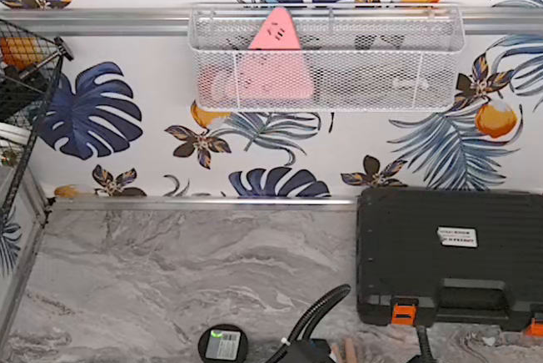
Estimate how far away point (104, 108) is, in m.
1.118
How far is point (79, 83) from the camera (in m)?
1.067
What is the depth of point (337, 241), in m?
1.185
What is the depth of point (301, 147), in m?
1.187
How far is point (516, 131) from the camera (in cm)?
115.0
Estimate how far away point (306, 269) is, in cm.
114.3
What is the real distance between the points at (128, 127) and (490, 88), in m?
0.652
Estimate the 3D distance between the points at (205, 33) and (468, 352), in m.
0.657
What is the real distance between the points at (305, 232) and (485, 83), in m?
0.418
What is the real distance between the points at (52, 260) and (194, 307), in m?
0.302
